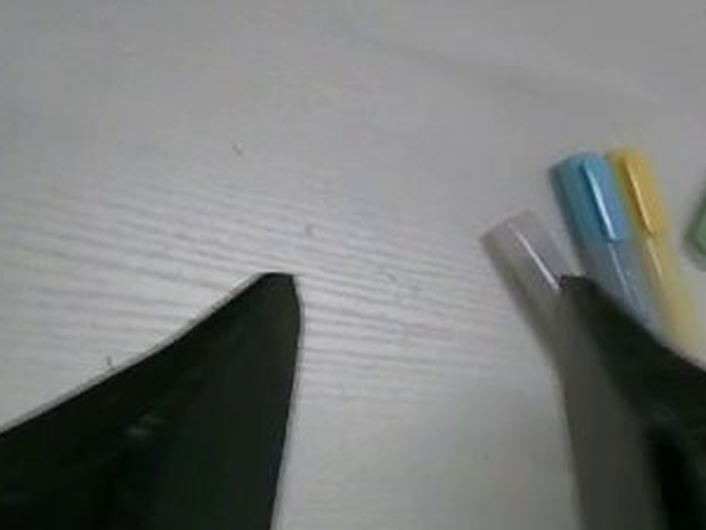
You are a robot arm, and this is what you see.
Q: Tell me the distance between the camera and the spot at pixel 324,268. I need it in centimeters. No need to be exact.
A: 36 centimeters.
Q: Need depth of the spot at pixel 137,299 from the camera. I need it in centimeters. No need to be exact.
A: 33 centimeters.
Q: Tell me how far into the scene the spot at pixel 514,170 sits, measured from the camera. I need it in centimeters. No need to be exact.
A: 41 centimeters.
